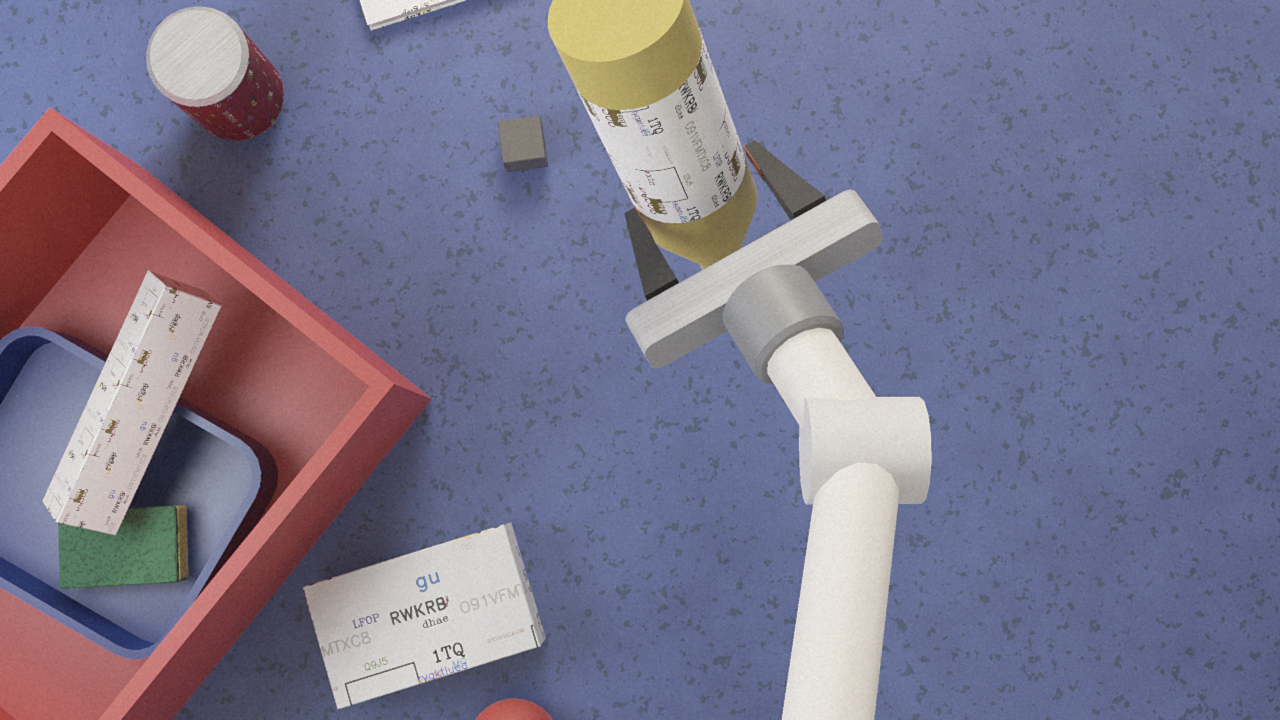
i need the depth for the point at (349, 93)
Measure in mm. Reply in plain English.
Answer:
Roughly 1113 mm from the viewpoint.
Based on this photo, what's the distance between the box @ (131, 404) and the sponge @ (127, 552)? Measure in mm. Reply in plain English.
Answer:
Best guess: 126 mm.
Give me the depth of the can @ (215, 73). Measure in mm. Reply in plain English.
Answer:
About 1002 mm from the camera.
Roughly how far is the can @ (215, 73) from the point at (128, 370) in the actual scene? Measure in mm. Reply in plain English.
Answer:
222 mm or so.
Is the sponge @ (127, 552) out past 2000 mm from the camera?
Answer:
No
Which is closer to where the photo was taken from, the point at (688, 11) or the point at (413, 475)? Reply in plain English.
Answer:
That's the point at (688, 11).
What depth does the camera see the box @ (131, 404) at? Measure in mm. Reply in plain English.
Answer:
Its depth is about 994 mm.
